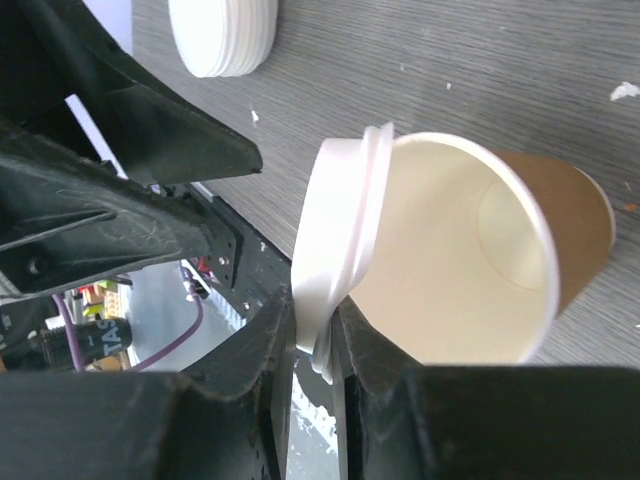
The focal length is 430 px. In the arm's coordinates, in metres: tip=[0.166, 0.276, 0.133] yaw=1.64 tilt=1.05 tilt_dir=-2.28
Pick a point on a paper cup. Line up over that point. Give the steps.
Paper cup: at (496, 237)
Where the gripper would land: (404, 273)
Gap right in the image: about 0.007 m
Gap up in the image: about 0.009 m
Image right, in the arm's axes = (cos(yaw), sin(yaw)) = (cos(1.64), sin(1.64)) = (-0.069, 0.998)
Image up, in the arm's axes = (-sin(yaw), cos(yaw)) = (-0.998, -0.069)
Move = gap right * image right + gap up * image up = 0.007 * (-0.069, 0.998) + 0.009 * (-0.998, -0.069) = (-0.009, 0.006) m
Target = tip + move = (0.166, 0.276) + (-0.009, 0.006) = (0.157, 0.282) m
Distance to move = sqrt((-0.009)^2 + 0.006^2) = 0.011 m
Lined up before the move (within 0.02 m)? 0.011 < 0.02, so yes
